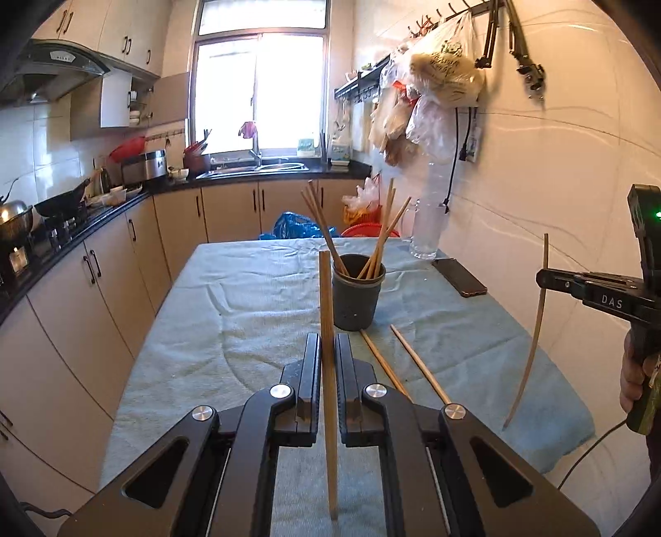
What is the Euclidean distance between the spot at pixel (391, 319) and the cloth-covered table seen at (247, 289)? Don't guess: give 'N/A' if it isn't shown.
28.2 centimeters
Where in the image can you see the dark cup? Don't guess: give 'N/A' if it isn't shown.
(358, 298)
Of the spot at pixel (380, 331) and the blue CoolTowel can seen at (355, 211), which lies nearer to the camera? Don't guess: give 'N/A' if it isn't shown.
N/A
